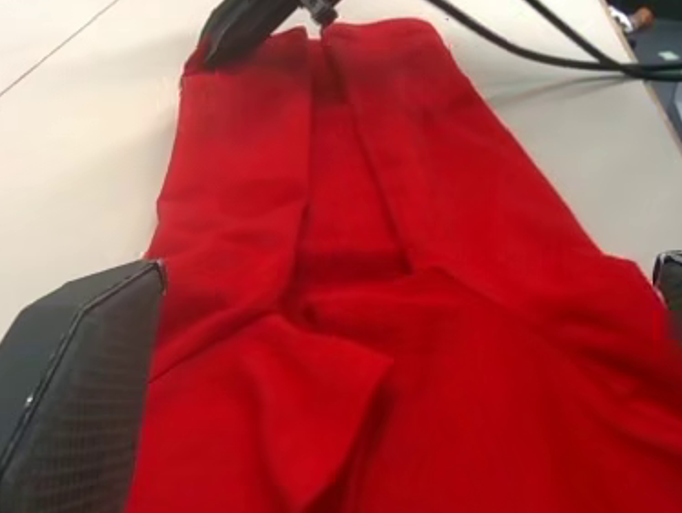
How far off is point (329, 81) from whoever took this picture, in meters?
0.416m

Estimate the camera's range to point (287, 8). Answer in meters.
0.383m

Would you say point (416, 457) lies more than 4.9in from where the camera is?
yes

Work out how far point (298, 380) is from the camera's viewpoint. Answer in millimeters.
227mm

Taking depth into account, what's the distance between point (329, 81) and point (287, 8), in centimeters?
5.1cm

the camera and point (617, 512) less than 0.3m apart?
yes

